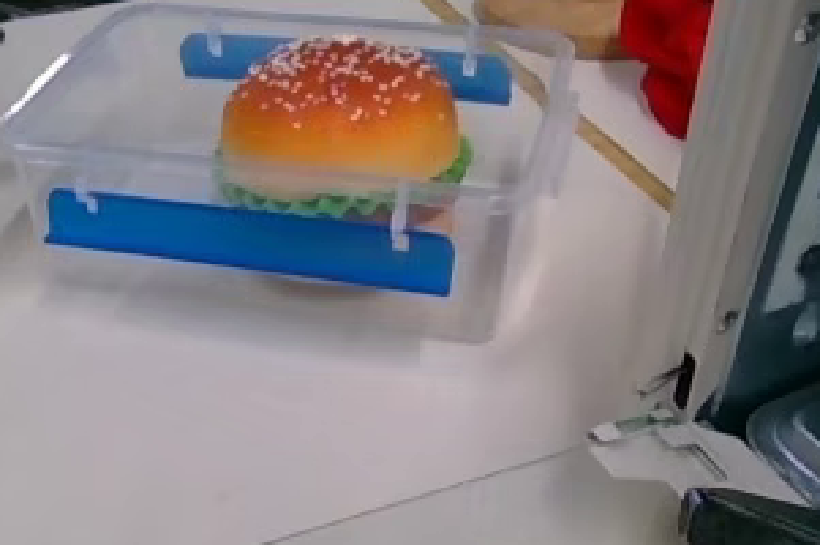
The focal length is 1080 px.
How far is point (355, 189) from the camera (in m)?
0.36
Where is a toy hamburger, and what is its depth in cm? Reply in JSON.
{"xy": [328, 110], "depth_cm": 38.3}
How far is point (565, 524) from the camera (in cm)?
31.8
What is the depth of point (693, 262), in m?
0.28
